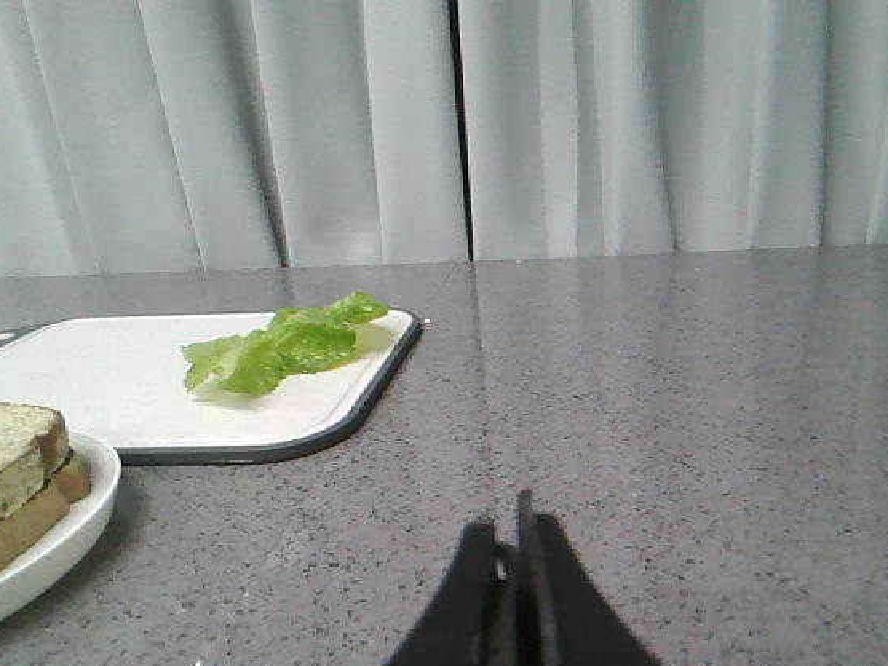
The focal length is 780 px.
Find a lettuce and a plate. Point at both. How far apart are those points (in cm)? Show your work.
Lettuce: pixel (299, 342), depth ≈ 50.9 cm
Plate: pixel (26, 578), depth ≈ 28.2 cm
Difference across the image ≈ 9.8 cm
Depth difference = 50.9 - 28.2 = 22.7 cm
Straight-line distance = √(difference across the image² + depth difference²) = √(9.8² + 22.7²) = 24.7 cm
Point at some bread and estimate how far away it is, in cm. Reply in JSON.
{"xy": [40, 475], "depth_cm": 33.5}
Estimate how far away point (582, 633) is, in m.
0.081
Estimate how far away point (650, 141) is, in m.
0.718
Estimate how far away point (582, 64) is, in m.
0.707
